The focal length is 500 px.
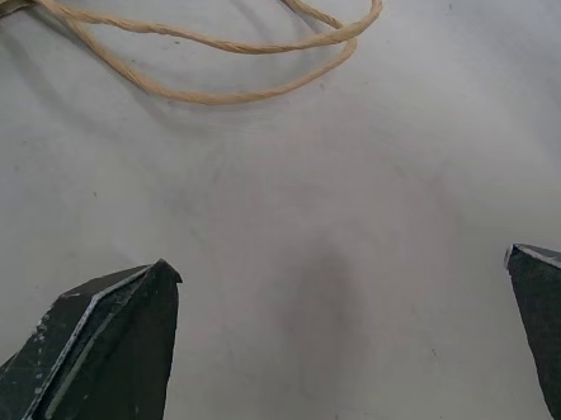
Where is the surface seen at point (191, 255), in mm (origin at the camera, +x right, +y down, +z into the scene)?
(-22, 11, 123)

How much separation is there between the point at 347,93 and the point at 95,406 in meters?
0.13

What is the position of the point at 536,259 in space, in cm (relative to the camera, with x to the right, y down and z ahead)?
(4.8, 0.9, 9.2)

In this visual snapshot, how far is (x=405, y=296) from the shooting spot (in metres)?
0.14

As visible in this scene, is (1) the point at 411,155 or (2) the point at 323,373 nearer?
(2) the point at 323,373

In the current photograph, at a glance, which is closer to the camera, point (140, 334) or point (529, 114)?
point (140, 334)

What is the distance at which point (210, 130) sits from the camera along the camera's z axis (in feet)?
0.47

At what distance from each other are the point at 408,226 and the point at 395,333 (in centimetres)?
3.5

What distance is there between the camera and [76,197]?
0.12 metres

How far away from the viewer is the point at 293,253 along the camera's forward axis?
133 millimetres

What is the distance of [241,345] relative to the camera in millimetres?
116

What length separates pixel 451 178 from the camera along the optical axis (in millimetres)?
165

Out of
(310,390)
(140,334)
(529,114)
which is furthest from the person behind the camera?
(529,114)

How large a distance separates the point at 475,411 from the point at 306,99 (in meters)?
0.10

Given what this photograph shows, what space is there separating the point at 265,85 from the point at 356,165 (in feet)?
0.12

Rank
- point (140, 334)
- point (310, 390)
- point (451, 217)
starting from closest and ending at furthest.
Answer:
point (140, 334)
point (310, 390)
point (451, 217)

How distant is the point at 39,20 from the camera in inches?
5.68

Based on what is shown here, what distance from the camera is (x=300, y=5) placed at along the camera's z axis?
18.4 cm

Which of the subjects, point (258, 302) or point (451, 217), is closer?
point (258, 302)

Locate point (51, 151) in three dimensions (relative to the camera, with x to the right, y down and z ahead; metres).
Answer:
(-0.057, -0.014, 0.127)

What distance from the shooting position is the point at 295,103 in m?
0.16

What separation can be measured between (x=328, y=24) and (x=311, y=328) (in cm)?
11.3
